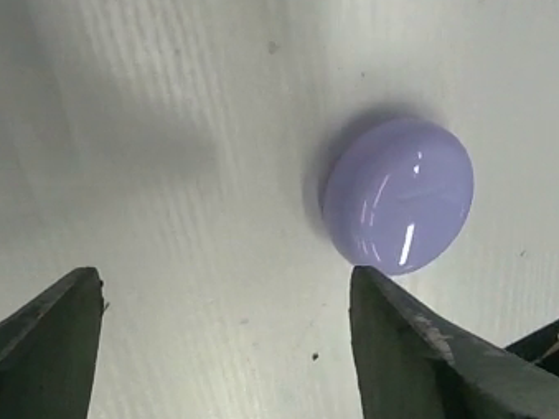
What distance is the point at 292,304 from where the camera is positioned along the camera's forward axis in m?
0.211

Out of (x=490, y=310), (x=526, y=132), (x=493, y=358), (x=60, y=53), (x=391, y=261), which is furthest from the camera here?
(x=490, y=310)

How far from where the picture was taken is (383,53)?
189mm

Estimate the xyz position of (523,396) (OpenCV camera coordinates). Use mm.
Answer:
(29, 22, 79)

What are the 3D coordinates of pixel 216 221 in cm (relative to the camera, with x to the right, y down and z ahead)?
(-1.8, 0.4, 18.5)

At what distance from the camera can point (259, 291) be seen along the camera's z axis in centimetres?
20.2

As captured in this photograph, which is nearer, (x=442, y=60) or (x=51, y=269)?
(x=51, y=269)

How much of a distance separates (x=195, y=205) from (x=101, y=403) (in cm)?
6.7

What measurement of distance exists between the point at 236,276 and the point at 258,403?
0.174 ft

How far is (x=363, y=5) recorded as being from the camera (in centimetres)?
18.0

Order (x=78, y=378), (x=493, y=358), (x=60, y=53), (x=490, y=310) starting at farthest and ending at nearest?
(x=490, y=310)
(x=60, y=53)
(x=78, y=378)
(x=493, y=358)

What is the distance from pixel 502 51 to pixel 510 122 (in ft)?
0.087

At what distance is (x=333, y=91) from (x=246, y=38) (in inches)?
1.29

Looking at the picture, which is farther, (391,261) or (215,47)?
(391,261)

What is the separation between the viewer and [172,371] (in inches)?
7.80

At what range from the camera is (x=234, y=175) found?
0.182 m

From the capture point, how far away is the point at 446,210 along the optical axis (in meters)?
0.197

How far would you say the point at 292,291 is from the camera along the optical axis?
0.208 m

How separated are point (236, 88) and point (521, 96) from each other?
0.107 meters

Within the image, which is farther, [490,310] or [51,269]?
[490,310]

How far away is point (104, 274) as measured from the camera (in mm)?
174

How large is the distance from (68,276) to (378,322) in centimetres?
6.5

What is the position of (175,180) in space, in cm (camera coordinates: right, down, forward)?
(-2.8, -0.8, 17.3)
